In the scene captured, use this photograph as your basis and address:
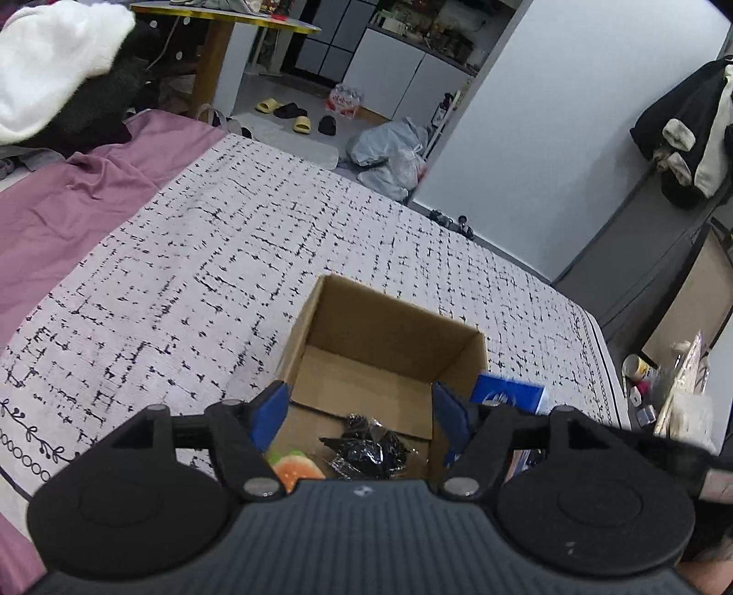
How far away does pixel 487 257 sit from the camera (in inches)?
25.08

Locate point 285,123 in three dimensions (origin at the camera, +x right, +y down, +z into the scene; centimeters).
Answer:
(-44.6, -107.1, 176.0)

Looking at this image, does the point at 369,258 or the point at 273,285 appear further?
the point at 369,258

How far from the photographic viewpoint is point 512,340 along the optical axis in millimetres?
497

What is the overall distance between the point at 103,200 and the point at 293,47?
301.5 centimetres

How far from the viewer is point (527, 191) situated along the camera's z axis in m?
1.380

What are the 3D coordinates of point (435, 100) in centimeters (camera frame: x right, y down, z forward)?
(55.0, -152.8, 216.0)

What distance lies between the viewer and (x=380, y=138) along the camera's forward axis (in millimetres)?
1563

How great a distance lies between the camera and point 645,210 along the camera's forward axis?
108.2 centimetres

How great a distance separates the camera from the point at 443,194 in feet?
4.941

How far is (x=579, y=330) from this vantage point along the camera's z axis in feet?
2.012

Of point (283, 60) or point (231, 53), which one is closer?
point (231, 53)

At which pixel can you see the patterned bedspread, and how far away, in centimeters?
[229,238], 39.8 centimeters

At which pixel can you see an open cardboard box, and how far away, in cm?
(380, 327), 30.3 cm

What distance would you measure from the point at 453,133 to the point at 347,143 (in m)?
0.680

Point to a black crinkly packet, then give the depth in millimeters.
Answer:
(367, 446), 245 millimeters

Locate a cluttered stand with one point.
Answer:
(669, 380)

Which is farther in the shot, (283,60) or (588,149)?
(283,60)

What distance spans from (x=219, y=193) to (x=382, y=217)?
0.276m

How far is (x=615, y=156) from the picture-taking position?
1124 mm

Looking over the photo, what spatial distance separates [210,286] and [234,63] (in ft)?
5.161
